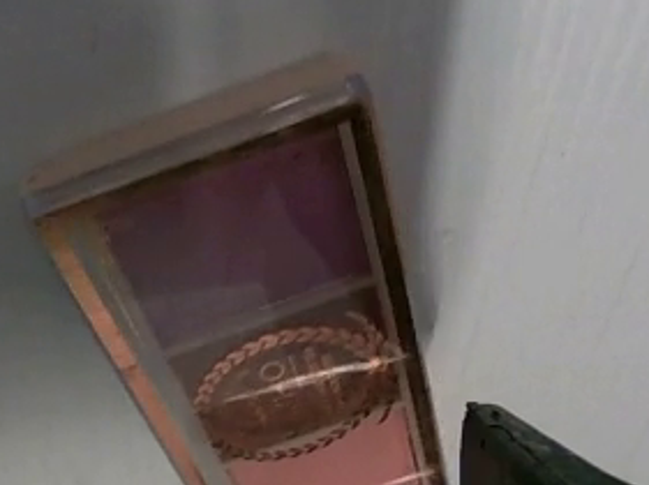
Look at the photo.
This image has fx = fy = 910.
**From the camera, how far is the surface at (368, 257) in inches? No need to be exact.**
5

**Which of the two, the surface at (142, 139) or the surface at (550, 412), is further from the camera?**
surface at (550, 412)

**What's nearer the camera in this picture, the surface at (178, 435) or the surface at (248, 98)?**
surface at (248, 98)

